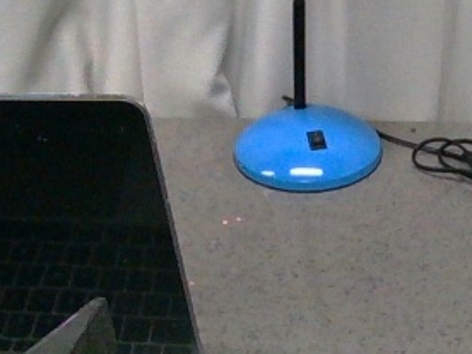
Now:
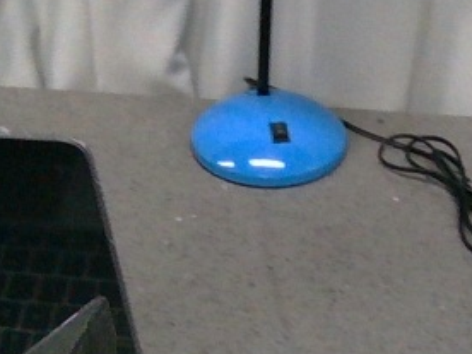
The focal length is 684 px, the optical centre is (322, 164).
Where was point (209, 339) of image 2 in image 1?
[257, 324]
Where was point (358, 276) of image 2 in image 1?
[396, 265]
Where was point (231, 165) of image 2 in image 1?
[272, 173]
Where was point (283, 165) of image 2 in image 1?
[321, 171]
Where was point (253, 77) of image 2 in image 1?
[290, 95]
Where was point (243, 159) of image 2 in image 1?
[283, 168]
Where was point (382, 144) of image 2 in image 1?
[415, 149]
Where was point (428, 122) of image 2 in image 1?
[459, 129]
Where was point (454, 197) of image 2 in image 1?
out of view
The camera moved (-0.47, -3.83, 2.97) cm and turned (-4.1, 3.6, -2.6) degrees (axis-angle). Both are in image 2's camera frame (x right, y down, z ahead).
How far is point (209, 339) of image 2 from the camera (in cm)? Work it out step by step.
In image 1: (257, 324)
Lens distortion: small
With the camera's turn undone = (257, 324) rotated by (4.1, -3.6, 2.6) degrees = (208, 270)
Shift in y = 270 - 339 = -69 px
Pixels from centre = 270 - 164 = 106 px
Depth = (focal length * move down - pixels from centre * move ahead) / shift = (684 * (-3.83) - 106 * 2.97) / (-69) = (-2619.72 - 314.82) / (-69) = -2934.54 / (-69) = 42.5 cm
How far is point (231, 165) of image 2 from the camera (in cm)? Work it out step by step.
In image 1: (272, 173)
Lens distortion: small
With the camera's turn undone = (272, 173) rotated by (4.1, -3.6, 2.6) degrees = (229, 121)
Shift in y = 121 - 165 = -44 px
Pixels from centre = 121 - 164 = -43 px
Depth = (focal length * move down - pixels from centre * move ahead) / shift = (684 * (-3.83) - (-43) * 2.97) / (-44) = (-2619.72 - (-127.71)) / (-44) = -2492.01 / (-44) = 56.6 cm
